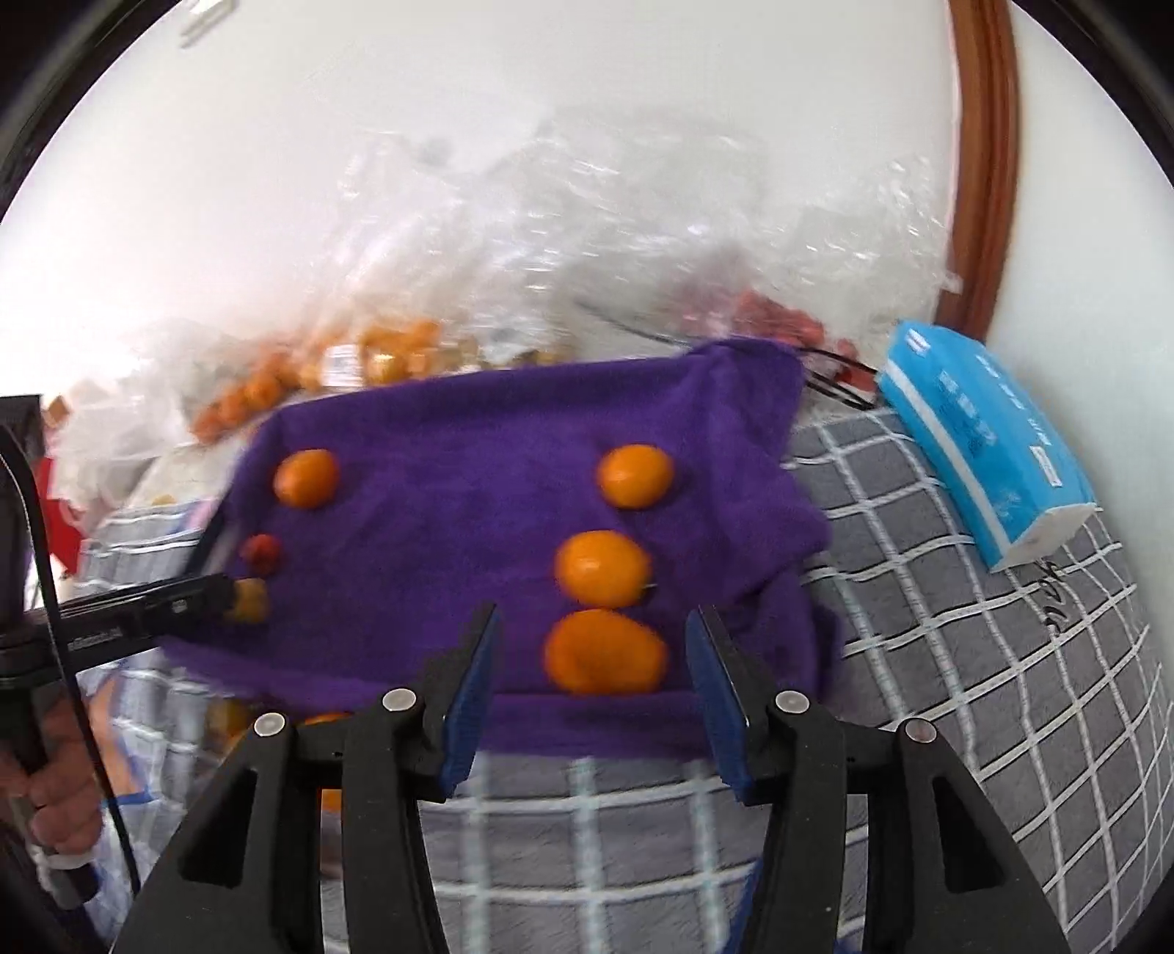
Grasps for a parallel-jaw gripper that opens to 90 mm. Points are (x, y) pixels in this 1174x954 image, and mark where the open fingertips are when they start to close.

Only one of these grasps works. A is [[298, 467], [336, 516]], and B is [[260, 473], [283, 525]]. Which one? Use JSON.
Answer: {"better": "A", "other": "slips"}

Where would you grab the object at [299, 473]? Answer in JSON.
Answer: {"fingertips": [[263, 515], [370, 463]]}

